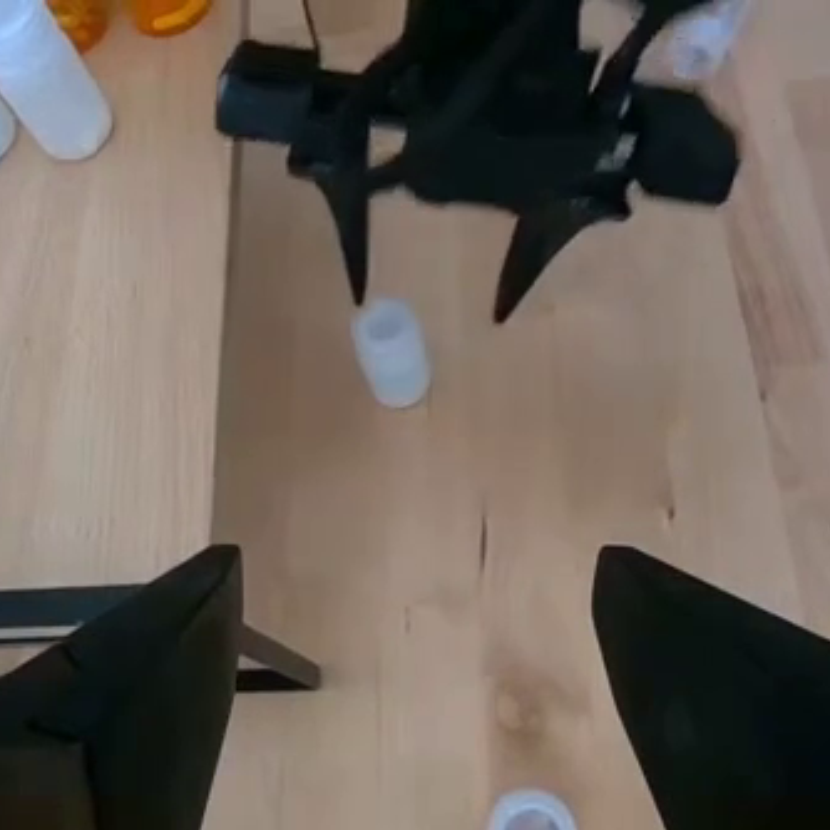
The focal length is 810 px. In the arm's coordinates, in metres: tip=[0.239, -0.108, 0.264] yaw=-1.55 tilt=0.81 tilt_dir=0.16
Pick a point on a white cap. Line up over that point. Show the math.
White cap: at (530, 818)
Spot straight below the gripper: (460, 765)
Error right in the picture ≈ 0.028 m
Error up in the picture ≈ -0.022 m
Picture right, in the arm's axes = (cos(yaw), sin(yaw)) = (cos(-1.55), sin(-1.55)) = (0.021, -1.000)
Picture up, in the arm's axes = (-sin(yaw), cos(yaw)) = (1.000, 0.021)
Move = error right · picture right + error up · picture up = 0.028 · (0.021, -1.000) + (-0.022) · (1.000, 0.021) = (-0.021, -0.028) m
Goal = tip + move = (0.239, -0.108) + (-0.021, -0.028) = (0.218, -0.136) m
Length of the move = √((-0.021)² + (-0.028)²) = 0.035 m
Lined up to begin with (within 0.02 m)? 0.035 ≥ 0.02, so no
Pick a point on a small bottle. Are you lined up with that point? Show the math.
Small bottle: at (18, 41)
Spot straight below the gripper: (460, 765)
Error right in the picture ≈ -0.135 m
Error up in the picture ≈ 0.225 m
Picture right, in the arm's axes = (cos(yaw), sin(yaw)) = (cos(-1.55), sin(-1.55)) = (0.021, -1.000)
Picture up, in the arm's axes = (-sin(yaw), cos(yaw)) = (1.000, 0.021)
Move = error right · picture right + error up · picture up = -0.135 · (0.021, -1.000) + 0.225 · (1.000, 0.021) = (0.222, 0.140) m
Goal = tip + move = (0.239, -0.108) + (0.222, 0.140) = (0.461, 0.032) m
Length of the move = √(0.222² + 0.140²) = 0.262 m
Lined up (within 0.02 m)? 0.262 ≥ 0.02, so no
